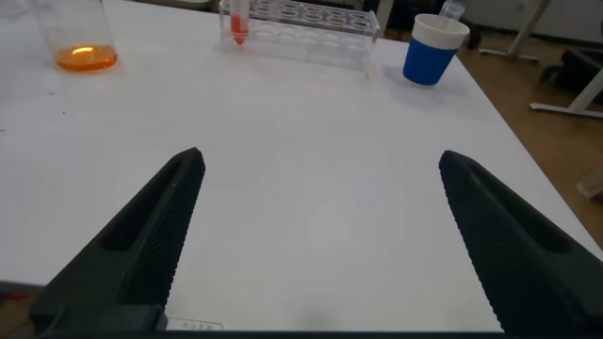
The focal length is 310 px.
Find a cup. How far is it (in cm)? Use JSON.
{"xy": [440, 33], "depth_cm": 41.6}
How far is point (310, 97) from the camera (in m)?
0.429
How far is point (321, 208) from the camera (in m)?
0.290
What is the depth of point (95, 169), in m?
0.290
